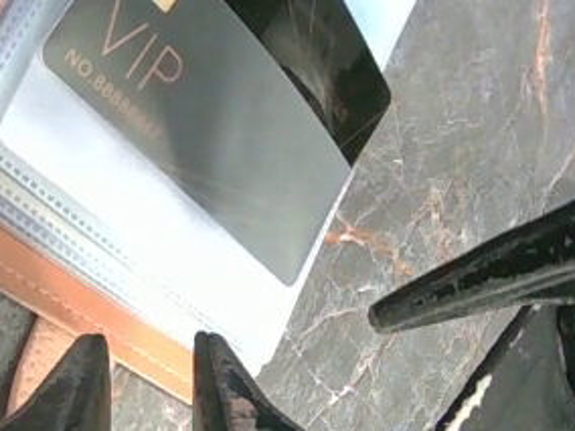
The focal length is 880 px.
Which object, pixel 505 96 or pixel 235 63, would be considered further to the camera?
pixel 505 96

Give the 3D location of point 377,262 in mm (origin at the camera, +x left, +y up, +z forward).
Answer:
(-24, -13, 250)

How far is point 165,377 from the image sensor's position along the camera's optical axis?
0.593ft

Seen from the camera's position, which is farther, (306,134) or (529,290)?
(306,134)

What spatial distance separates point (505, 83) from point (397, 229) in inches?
3.11

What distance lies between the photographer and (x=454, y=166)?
28.0cm

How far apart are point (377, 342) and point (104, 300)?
0.11 metres

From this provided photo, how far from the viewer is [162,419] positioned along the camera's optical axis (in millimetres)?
186

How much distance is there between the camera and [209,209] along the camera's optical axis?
17.2 cm

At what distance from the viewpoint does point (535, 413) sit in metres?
0.34

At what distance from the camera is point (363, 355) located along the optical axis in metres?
0.25

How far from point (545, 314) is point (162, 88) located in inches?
8.81

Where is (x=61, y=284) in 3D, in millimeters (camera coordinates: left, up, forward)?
(41, -13, 155)

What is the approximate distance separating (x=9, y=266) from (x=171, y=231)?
0.107ft

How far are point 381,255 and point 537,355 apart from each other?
112mm

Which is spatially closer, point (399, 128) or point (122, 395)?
point (122, 395)

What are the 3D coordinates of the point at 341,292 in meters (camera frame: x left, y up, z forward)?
(-0.013, -0.021, 0.237)

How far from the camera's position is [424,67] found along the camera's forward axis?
10.42 inches

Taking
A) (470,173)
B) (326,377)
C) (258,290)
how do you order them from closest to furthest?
1. (258,290)
2. (326,377)
3. (470,173)

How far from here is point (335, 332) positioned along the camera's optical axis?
235 millimetres

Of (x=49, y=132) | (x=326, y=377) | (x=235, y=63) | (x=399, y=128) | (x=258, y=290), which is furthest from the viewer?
(x=399, y=128)

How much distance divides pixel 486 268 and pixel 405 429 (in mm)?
127

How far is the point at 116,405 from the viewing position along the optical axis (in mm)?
176
